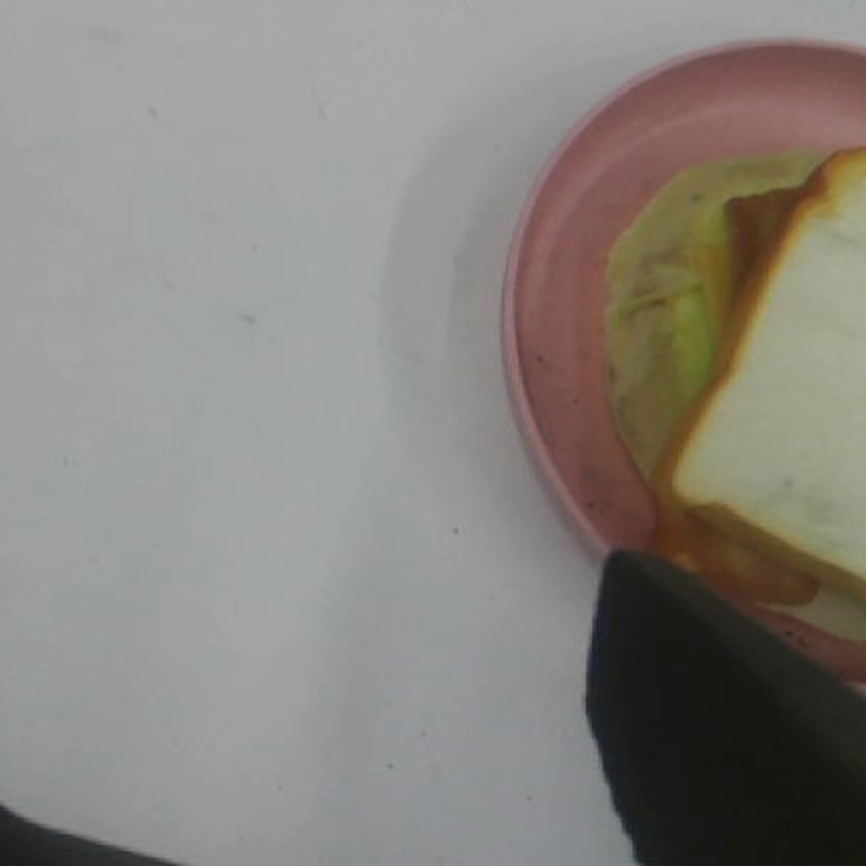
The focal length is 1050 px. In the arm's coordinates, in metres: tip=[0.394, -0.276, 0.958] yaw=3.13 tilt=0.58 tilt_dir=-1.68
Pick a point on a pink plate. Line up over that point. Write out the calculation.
Pink plate: at (732, 102)
Going straight down, the gripper lands at: (225, 605)
Error right in the image ≈ 0.172 m
Error up in the image ≈ 0.170 m
Image right, in the arm's axes = (cos(yaw), sin(yaw)) = (cos(3.13), sin(3.13)) = (-1.000, 0.012)
Image up, in the arm's axes = (-sin(yaw), cos(yaw)) = (-0.012, -1.000)
Move = error right × image right + error up × image up = 0.172 × (-1.000, 0.012) + 0.170 × (-0.012, -1.000) = (-0.174, -0.168) m
Target = tip + move = (0.394, -0.276) + (-0.174, -0.168) = (0.220, -0.444) m
Length of the move = √((-0.174)² + (-0.168)²) = 0.242 m
Already lined up (within 0.02 m)? 0.242 ≥ 0.02, so no
